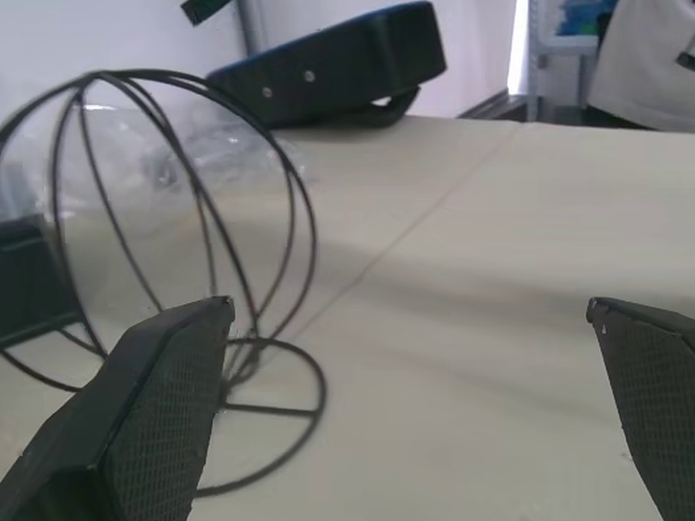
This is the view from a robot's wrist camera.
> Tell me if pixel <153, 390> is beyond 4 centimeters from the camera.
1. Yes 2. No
1
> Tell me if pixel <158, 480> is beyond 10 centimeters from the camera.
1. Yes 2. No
2
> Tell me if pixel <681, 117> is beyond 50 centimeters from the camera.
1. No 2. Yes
2
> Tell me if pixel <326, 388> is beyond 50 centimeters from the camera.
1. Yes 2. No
2
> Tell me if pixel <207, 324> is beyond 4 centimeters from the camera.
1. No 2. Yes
2
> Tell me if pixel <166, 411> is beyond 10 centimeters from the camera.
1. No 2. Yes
1
